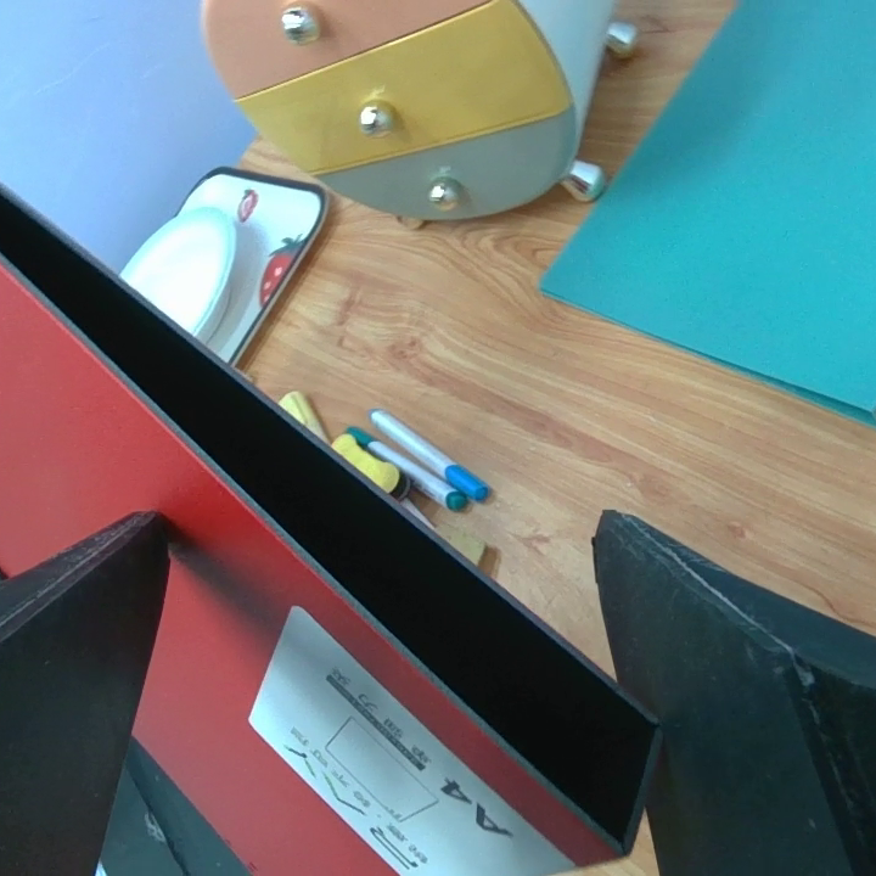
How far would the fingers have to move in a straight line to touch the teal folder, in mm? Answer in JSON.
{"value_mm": 375}
